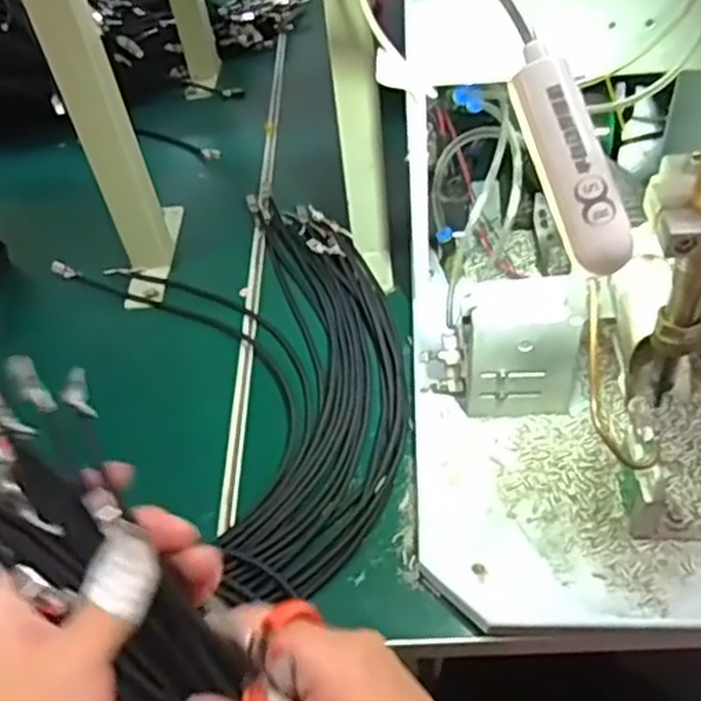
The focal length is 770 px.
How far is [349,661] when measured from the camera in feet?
0.902

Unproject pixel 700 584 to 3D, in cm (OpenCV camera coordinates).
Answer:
(18.1, 12.1, 40.2)

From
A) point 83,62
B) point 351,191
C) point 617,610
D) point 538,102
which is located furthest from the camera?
point 351,191

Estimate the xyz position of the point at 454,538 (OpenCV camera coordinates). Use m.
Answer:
(0.058, 0.105, 0.434)

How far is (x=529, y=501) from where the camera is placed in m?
0.444

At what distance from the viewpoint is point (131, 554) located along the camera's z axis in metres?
0.278

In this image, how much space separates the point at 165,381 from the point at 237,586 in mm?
205

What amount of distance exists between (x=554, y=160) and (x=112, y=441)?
1.309ft

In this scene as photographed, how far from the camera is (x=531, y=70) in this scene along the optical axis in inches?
11.19

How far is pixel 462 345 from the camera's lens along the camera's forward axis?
1.524 ft

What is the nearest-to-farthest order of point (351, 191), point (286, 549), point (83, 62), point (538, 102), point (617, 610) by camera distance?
point (538, 102)
point (617, 610)
point (286, 549)
point (83, 62)
point (351, 191)

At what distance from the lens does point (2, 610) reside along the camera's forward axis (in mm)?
274

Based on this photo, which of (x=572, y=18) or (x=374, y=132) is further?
(x=374, y=132)

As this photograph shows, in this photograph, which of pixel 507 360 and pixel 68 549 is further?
pixel 507 360

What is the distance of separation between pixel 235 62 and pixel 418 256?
466 mm

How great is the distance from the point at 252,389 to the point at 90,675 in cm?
29.1

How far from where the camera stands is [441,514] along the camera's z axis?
0.446 metres

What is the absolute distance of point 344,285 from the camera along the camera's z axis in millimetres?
588

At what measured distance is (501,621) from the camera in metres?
0.400

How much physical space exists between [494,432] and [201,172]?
0.402m

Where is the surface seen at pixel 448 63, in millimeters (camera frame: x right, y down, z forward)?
(56, -162, 432)

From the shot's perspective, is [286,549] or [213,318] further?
[213,318]

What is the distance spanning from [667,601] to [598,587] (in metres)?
0.034
